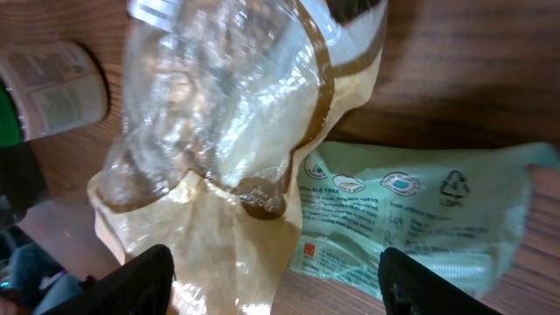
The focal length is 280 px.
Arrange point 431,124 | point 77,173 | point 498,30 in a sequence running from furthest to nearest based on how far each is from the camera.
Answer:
point 77,173 > point 431,124 > point 498,30

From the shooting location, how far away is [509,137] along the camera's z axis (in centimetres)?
9.9

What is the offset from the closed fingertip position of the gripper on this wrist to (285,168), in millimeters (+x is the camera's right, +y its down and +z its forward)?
(3, -30, 21)

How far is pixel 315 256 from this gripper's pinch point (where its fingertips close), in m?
0.053

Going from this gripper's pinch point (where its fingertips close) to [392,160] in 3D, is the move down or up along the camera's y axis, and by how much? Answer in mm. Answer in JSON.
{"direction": "up", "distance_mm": 33}

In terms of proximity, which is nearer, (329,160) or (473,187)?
(473,187)

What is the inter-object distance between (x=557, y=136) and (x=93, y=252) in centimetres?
50.5

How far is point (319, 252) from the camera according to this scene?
140 mm

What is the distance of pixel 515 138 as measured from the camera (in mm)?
98

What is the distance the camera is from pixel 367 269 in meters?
0.131

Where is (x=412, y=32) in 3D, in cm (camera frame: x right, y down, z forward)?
(4.9, -4.5, 10.3)

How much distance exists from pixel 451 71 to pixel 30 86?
0.235 m

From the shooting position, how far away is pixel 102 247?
380 mm

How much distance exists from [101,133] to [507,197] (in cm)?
29.5

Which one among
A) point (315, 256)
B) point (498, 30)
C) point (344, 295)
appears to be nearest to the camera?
point (498, 30)

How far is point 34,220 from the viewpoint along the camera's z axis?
0.535 metres

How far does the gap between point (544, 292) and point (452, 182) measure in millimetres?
59

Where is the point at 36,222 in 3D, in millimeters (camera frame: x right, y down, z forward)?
(-461, 127, 537)

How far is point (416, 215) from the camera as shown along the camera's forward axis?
11.5cm

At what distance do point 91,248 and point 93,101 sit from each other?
289 mm

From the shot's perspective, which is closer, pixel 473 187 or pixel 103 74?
pixel 473 187

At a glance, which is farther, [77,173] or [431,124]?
[77,173]

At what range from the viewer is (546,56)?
3.43 inches

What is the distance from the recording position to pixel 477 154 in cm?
10.3

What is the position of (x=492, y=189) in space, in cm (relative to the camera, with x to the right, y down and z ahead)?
(7.8, 1.2, 10.3)

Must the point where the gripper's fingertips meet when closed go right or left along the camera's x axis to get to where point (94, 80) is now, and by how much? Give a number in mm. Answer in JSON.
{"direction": "left", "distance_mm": 138}
